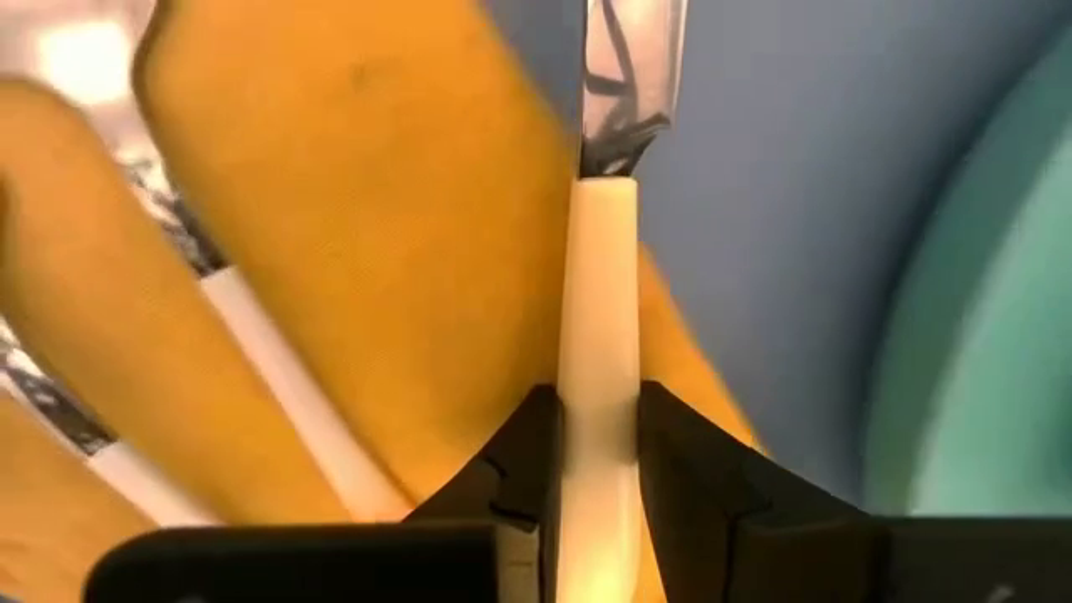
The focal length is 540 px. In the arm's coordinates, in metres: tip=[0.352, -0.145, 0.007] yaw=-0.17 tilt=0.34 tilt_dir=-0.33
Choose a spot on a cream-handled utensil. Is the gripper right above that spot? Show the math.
Cream-handled utensil: at (605, 287)
Where the gripper would land: (590, 401)
Gap right in the image ≈ -0.001 m
Gap up in the image ≈ 0.027 m
Image right, in the arm's axes = (cos(yaw), sin(yaw)) = (cos(-0.17), sin(-0.17)) = (0.986, -0.169)
Image up, in the arm's axes = (-sin(yaw), cos(yaw)) = (0.169, 0.986)
Move = gap right · image right + gap up · image up = -0.001 · (0.986, -0.169) + 0.027 · (0.169, 0.986) = (0.004, 0.027) m
Target = tip + move = (0.352, -0.145) + (0.004, 0.027) = (0.356, -0.118) m
Distance to move = √(0.004² + 0.027²) = 0.027 m
Lined up (within 0.02 m)? 0.027 ≥ 0.02, so no
